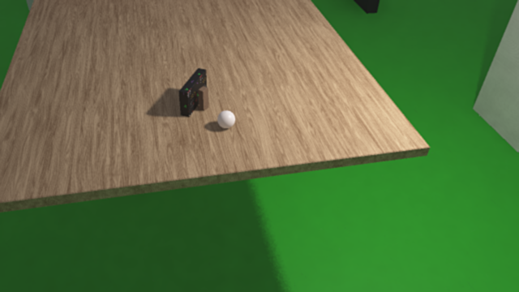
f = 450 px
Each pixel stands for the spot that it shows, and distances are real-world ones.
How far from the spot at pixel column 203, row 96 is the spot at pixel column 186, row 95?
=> 2.0 inches
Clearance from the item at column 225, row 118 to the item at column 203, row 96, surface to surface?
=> 2.5 inches
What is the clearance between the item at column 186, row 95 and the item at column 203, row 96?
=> 0.4 inches
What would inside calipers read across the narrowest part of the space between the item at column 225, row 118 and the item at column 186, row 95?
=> 3.1 inches
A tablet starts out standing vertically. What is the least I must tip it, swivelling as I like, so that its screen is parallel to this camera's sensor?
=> 39°
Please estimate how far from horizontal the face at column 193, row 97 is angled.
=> 90°
